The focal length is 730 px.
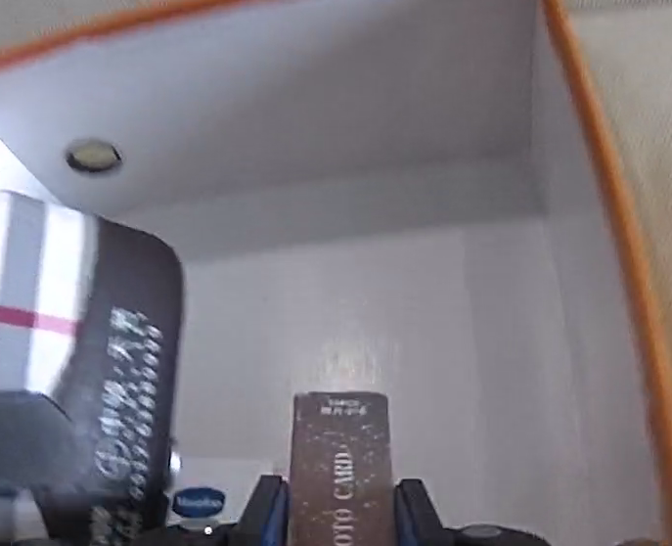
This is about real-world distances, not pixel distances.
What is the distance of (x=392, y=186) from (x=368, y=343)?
8.1 cm

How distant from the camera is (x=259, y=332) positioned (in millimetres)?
299

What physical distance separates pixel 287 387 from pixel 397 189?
0.10 metres

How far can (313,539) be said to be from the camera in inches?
4.71

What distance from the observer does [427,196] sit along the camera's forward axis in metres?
0.33

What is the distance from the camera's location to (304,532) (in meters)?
0.12

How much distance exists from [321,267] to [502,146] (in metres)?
0.10

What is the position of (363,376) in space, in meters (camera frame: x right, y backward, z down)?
(0.011, -0.281, 0.040)

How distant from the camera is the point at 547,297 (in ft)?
0.95

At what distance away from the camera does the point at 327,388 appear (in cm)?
28.1

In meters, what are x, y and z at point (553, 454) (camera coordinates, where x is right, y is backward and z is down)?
(0.080, -0.256, 0.067)

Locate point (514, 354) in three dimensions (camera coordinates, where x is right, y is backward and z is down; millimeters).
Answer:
(70, -279, 32)

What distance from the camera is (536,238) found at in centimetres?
30.5

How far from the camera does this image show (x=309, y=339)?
0.29 m

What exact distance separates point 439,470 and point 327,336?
70 millimetres

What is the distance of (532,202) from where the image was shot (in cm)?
31.5
